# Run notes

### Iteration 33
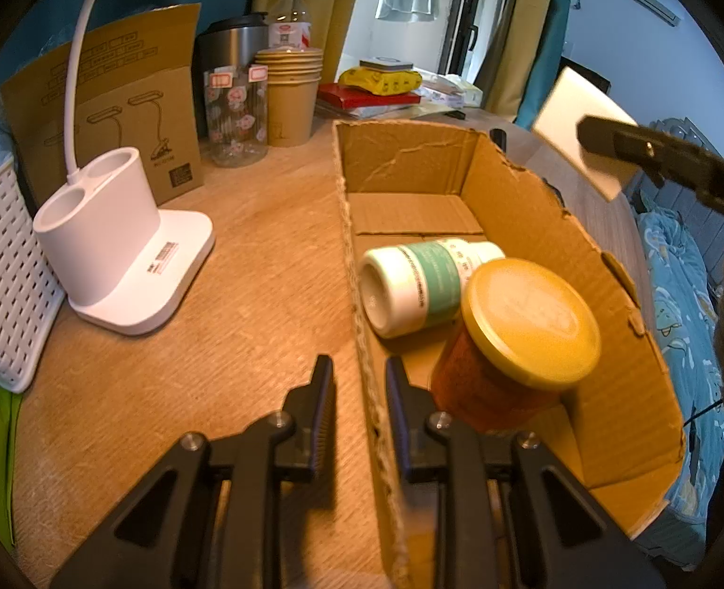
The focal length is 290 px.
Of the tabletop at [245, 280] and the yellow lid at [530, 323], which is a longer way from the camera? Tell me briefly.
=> Farther: the tabletop

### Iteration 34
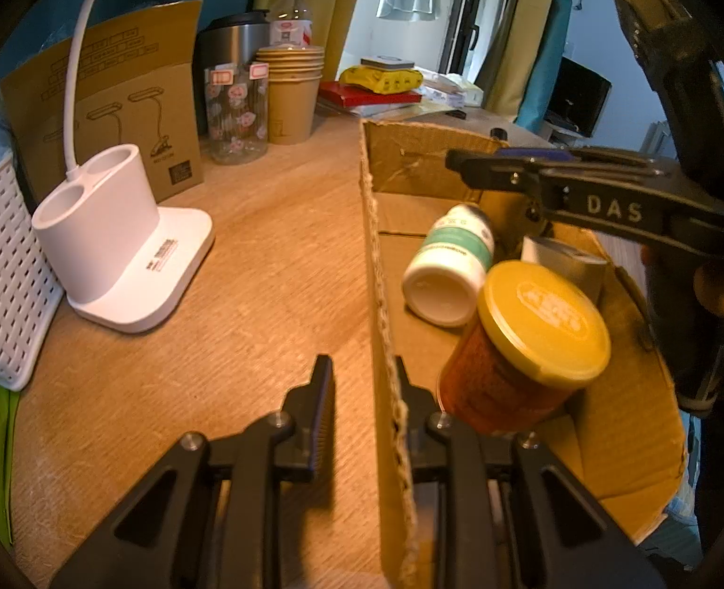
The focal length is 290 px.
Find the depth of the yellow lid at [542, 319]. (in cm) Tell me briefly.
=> Roughly 8.0cm from the viewpoint.
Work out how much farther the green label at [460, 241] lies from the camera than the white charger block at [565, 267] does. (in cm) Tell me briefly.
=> My estimate is 3.1cm.
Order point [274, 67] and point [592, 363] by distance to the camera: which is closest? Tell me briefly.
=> Point [592, 363] is nearer the lens.

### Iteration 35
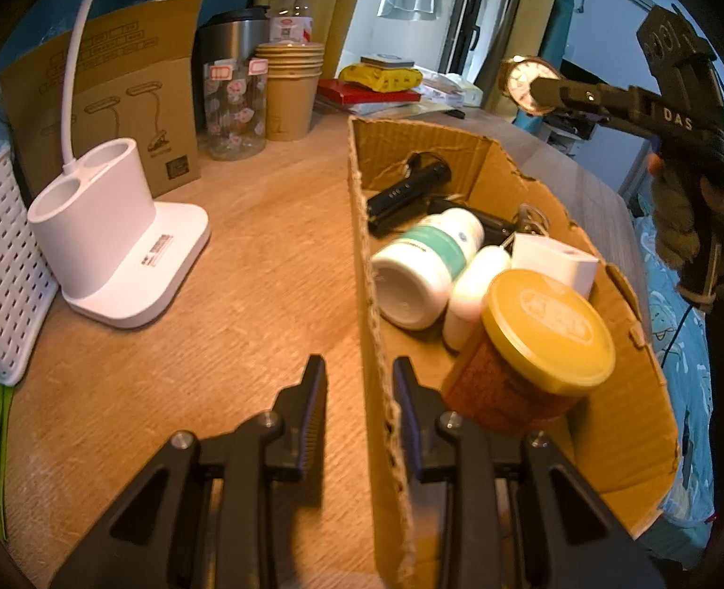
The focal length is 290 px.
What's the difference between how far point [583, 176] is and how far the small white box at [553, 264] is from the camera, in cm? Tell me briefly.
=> 32.0cm farther.
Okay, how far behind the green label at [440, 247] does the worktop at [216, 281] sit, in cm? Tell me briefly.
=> Depth difference is 2.4cm.
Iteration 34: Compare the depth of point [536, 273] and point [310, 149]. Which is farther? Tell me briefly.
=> Probably point [310, 149].
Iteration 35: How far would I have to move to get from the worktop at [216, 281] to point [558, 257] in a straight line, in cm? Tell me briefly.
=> Estimated: 17.9cm.
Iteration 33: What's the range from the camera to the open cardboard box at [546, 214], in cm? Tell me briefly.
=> 14.1cm or so.
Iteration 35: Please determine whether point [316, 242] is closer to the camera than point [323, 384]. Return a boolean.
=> false
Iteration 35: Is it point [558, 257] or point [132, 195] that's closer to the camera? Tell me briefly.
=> Point [558, 257] is in front.
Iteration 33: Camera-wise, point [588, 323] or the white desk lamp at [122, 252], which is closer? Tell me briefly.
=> Point [588, 323] is closer to the camera.
